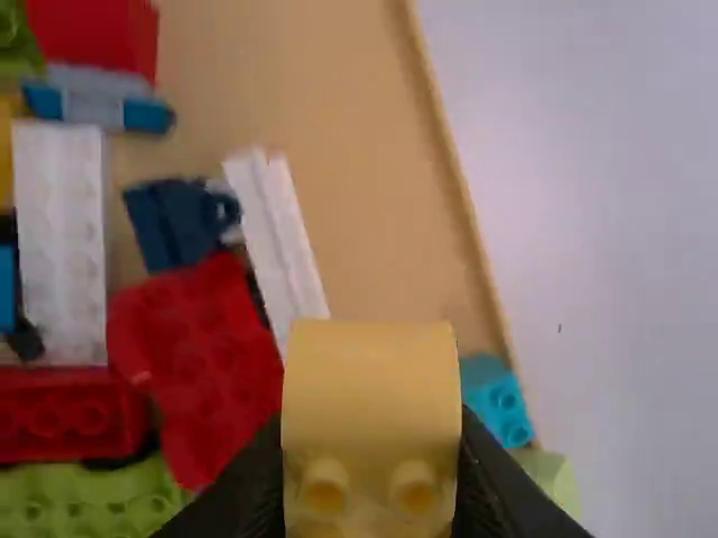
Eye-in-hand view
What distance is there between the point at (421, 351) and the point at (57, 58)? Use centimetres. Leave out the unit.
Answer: 16.5
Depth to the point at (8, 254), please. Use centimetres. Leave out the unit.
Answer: 16.4
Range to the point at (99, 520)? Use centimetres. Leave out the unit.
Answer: 18.1
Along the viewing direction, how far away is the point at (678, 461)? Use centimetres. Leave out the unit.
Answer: 23.6
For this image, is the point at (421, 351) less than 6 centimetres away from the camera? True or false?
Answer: false
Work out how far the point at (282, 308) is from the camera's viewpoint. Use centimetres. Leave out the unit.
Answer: 15.7
